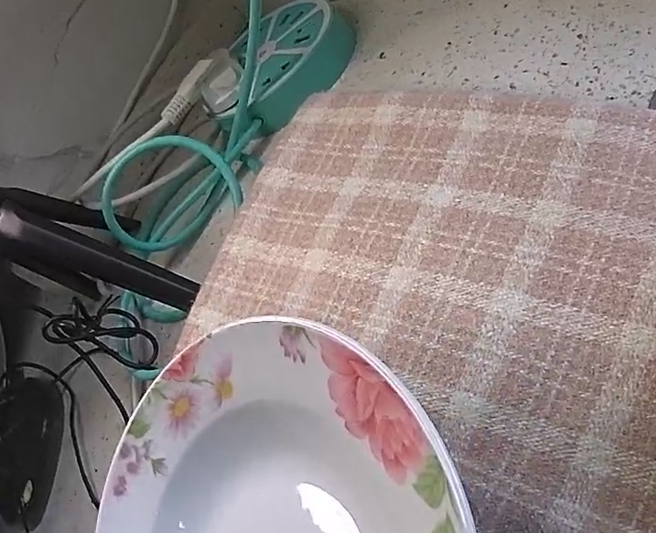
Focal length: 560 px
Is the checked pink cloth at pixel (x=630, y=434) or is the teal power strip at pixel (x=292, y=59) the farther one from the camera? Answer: teal power strip
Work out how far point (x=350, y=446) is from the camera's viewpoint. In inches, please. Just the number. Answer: 6.1
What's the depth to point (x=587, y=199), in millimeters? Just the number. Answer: 191
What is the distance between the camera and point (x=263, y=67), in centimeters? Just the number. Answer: 38.4
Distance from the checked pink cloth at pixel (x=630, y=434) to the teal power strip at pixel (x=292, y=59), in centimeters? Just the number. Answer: 31.3
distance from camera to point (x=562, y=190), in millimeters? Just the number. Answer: 199
